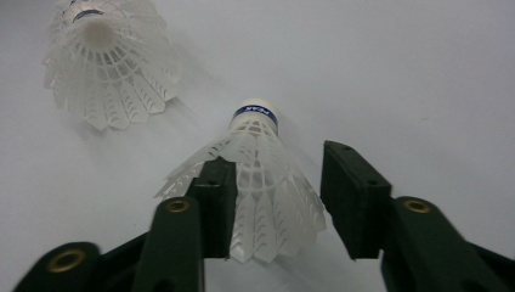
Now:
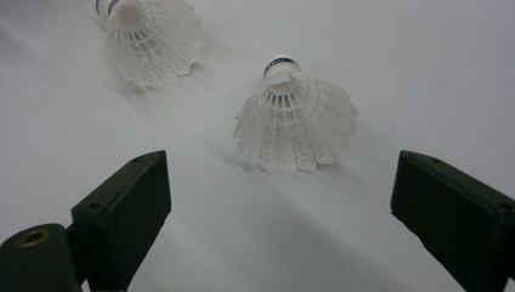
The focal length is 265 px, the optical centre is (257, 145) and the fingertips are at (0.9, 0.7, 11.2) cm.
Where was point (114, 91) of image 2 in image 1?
[69, 127]
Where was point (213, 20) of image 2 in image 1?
[203, 42]
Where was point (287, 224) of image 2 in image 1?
out of view
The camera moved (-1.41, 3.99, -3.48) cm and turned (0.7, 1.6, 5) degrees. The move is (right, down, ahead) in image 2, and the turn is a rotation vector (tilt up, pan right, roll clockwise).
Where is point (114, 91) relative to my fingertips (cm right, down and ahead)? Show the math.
Same point in image 1: (69, 127)
Lens distortion: small
Without the rotation = (69, 127) rotated by (-0.7, -1.6, -5) degrees = (57, 147)
Parallax in x = 57 - 114 = -57 px
Pixels from centre = 57 - 257 = -200 px
Depth = (focal length · move right - pixels from centre · move ahead) / parallax = (265 · (-1.41) - (-200) · (-3.48)) / (-57) = (-373.65 - 696) / (-57) = -1069.65 / (-57) = 18.8 cm
Right of the camera = (x - centre x) · depth / focal length = (114 - 257) · 18.8 / 265 = -10.1 cm
Down from the camera = (y - centre y) · depth / focal length = (91 - 145) · 18.8 / 265 = -3.8 cm
From the fingertips = (right, down, depth) - fingertips = (-10.1, -3.8, 18.8) - (0.9, 0.7, 11.2) = (-11.0, -4.5, 7.6) cm
Would the fingertips close on that exact spot? no
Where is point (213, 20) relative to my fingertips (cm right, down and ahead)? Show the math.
Same point in image 1: (203, 42)
Lens distortion: small
Without the rotation = (203, 42) rotated by (-0.7, -1.6, -5) degrees = (187, 50)
Parallax in y = 50 - 20 = 30 px
Pixels from centre = 50 - 145 = -95 px
Depth = (focal length · move down - pixels from centre · move ahead) / parallax = (265 · 3.99 - (-95) · (-3.48)) / 30 = (1057.35 - 330.6) / 30 = 726.75 / 30 = 24.2 cm
Right of the camera ≈ -4.1 cm
Down from the camera ≈ -11.6 cm
From the fingertips = (right, down, depth) - fingertips = (-4.1, -11.6, 24.2) - (0.9, 0.7, 11.2) = (-5.0, -12.3, 13.0) cm
Would the fingertips close on that exact spot? no
